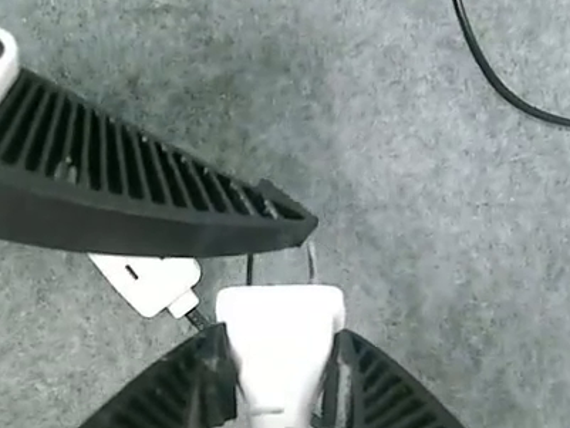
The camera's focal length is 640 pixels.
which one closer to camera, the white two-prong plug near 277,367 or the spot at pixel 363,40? The white two-prong plug near 277,367
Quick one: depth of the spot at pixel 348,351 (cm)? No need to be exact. 12 centimeters
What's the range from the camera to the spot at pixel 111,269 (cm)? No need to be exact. 26 centimeters
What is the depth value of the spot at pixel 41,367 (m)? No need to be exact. 0.27 meters
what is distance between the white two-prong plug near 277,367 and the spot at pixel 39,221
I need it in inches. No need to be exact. 2 inches
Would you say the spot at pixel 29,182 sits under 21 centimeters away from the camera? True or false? True
